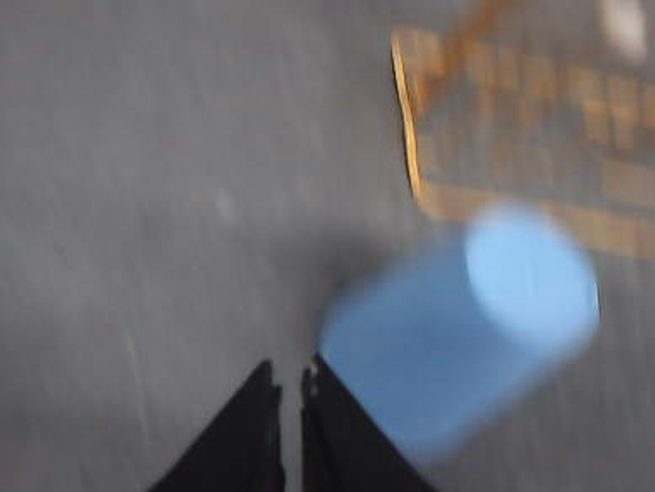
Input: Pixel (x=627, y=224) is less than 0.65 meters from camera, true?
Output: Yes.
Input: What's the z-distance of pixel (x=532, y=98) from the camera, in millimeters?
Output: 540 millimeters.
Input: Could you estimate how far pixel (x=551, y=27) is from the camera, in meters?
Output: 0.590 meters.
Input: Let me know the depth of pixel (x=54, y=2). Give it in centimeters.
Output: 42.4 centimeters.
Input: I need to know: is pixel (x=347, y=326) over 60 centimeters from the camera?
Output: No.
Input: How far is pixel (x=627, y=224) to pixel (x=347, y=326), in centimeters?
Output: 24.5 centimeters.
